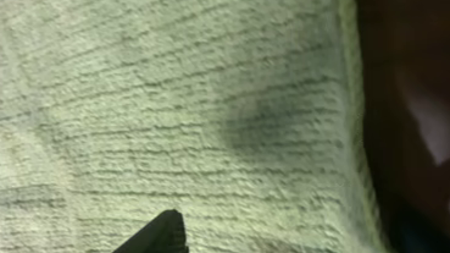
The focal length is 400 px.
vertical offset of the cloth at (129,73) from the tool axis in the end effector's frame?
Up: 25 mm.
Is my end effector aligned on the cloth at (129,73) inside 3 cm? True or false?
False
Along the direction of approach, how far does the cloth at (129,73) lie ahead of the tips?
Approximately 43 mm.
